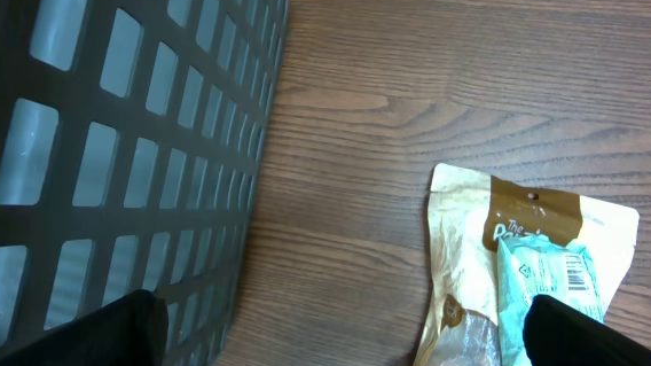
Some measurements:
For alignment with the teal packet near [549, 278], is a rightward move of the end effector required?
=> Yes
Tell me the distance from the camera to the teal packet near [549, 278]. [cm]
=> 24.4 cm
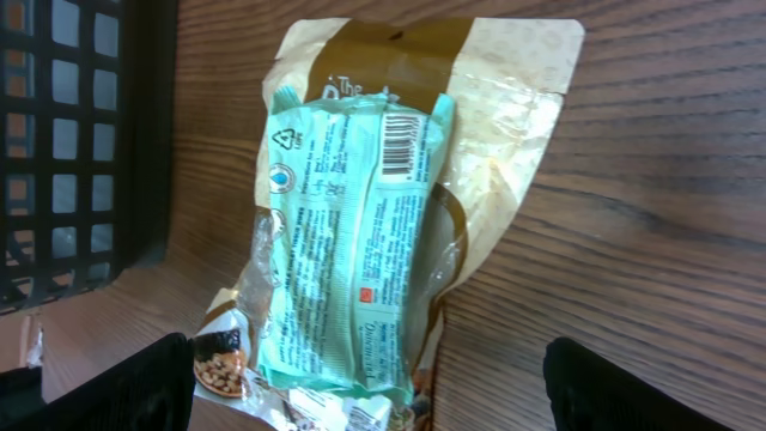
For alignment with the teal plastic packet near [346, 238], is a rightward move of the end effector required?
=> No
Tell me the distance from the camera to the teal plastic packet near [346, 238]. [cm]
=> 14.7 cm
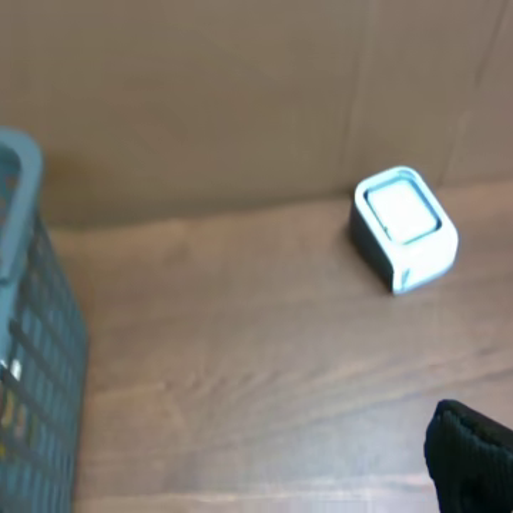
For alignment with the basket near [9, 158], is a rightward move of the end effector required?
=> No
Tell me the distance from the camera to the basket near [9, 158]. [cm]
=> 40.4 cm
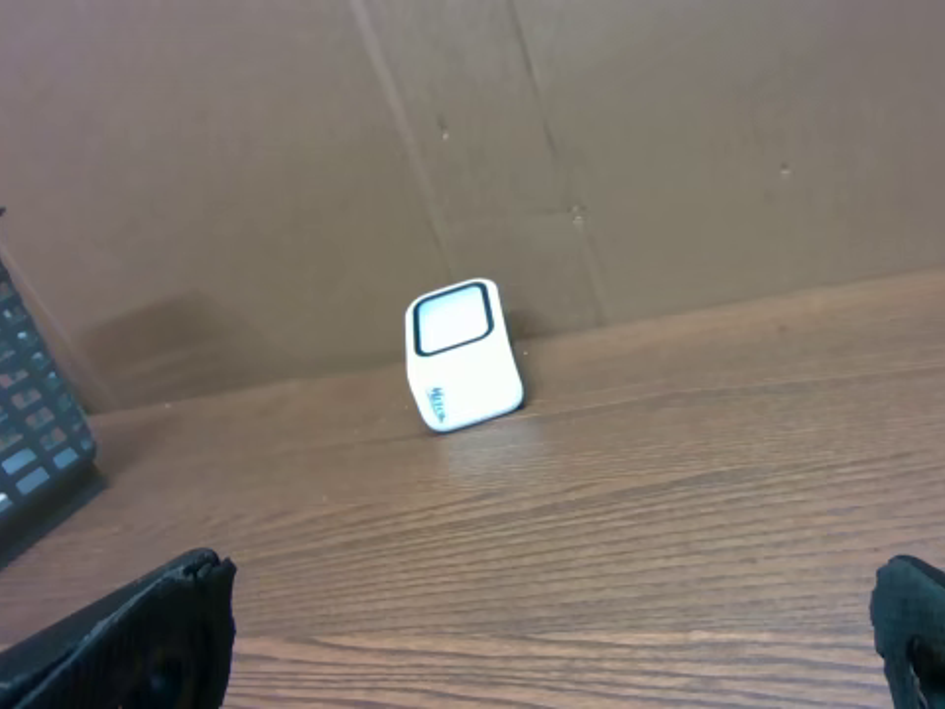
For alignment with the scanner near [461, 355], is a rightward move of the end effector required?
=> No
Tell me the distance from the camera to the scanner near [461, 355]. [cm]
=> 53.1 cm
